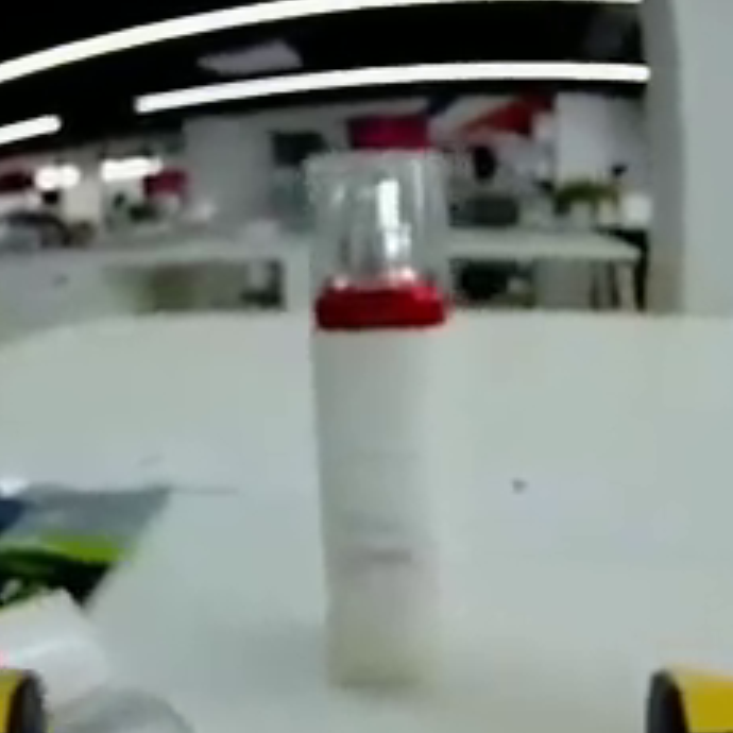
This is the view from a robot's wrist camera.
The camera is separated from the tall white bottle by 18 cm.
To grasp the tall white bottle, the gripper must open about 4 cm.
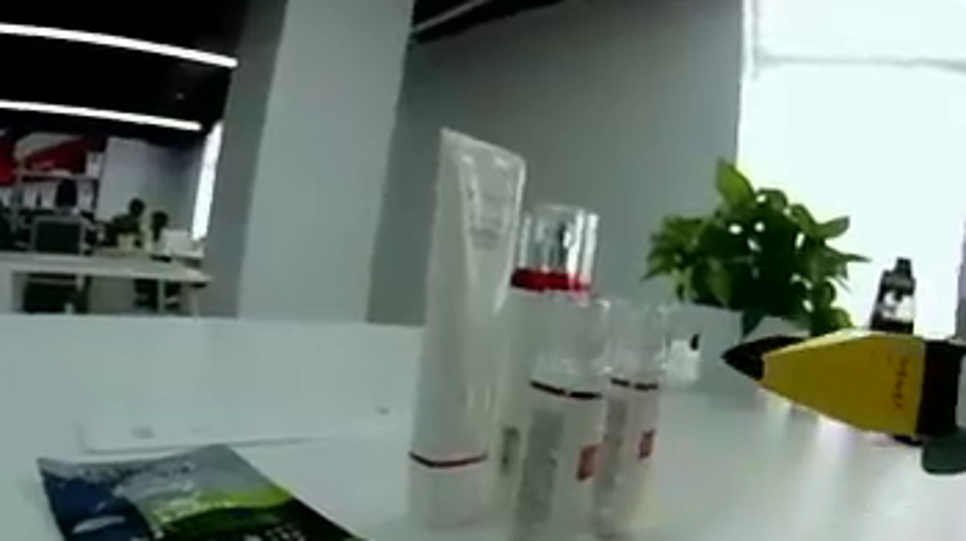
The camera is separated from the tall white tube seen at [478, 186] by 26 cm.
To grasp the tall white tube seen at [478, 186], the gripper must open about 3 cm.
